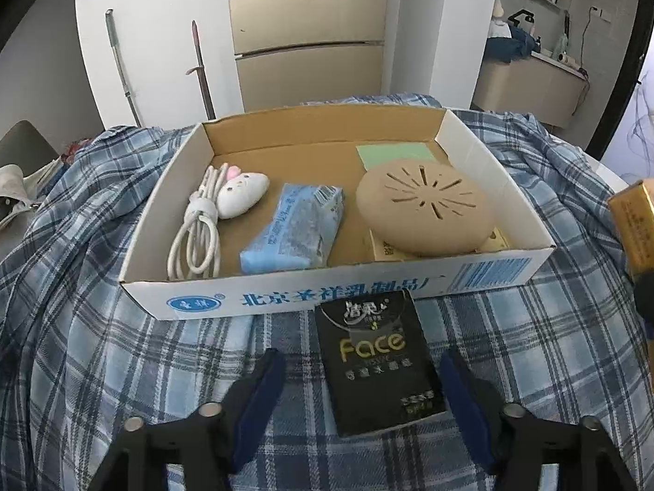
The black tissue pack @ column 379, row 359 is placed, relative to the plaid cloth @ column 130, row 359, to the right in this shot.
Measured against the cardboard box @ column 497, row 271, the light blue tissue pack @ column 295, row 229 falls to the left in the image.
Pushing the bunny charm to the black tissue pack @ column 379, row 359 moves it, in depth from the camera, closer
